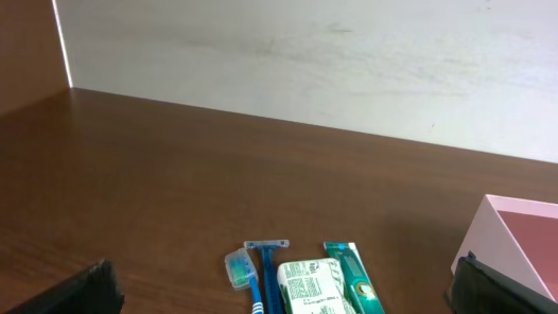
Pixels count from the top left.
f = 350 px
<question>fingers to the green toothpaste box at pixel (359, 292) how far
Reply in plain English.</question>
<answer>About 0.225 m straight-line.</answer>
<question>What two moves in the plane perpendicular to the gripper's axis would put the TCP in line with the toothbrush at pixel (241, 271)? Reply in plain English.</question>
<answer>It's 0.041 m to the left and 0.158 m down.</answer>
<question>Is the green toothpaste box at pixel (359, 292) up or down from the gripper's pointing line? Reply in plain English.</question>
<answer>The gripper should go down.</answer>
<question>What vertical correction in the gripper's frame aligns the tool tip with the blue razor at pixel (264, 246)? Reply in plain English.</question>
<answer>The TCP, moving up or down in the gripper's frame to center on the blue razor at pixel (264, 246), needs to go 0.162 m down.</answer>
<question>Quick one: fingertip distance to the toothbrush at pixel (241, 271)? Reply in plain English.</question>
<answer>It's 0.231 m.</answer>
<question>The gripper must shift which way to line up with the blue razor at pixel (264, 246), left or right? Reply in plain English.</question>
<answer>From what I can see, left.</answer>
